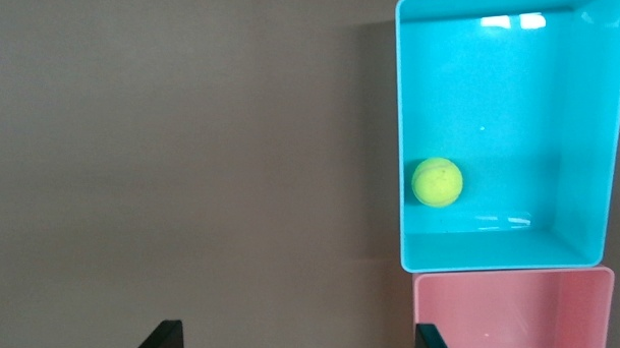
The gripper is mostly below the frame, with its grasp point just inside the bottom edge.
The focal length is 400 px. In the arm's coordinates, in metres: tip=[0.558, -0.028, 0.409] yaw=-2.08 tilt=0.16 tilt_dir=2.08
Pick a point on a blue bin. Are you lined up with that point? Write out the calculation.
Blue bin: pixel (611, 125)
Going straight down, the gripper lands at: (342, 157)
Error right in the image ≈ 0.303 m
Error up in the image ≈ 0.055 m
Image right, in the arm's axes = (cos(yaw), sin(yaw)) = (cos(-2.08), sin(-2.08)) = (-0.487, -0.873)
Image up, in the arm's axes = (-sin(yaw), cos(yaw)) = (0.873, -0.487)
Move = error right × image right + error up × image up = 0.303 × (-0.487, -0.873) + 0.055 × (0.873, -0.487) = (-0.100, -0.291) m
New position = tip + move = (0.558, -0.028) + (-0.100, -0.291) = (0.458, -0.319) m
Distance to move = √((-0.100)² + (-0.291)²) = 0.308 m
Lined up (within 0.02 m)? 0.308 ≥ 0.02, so no
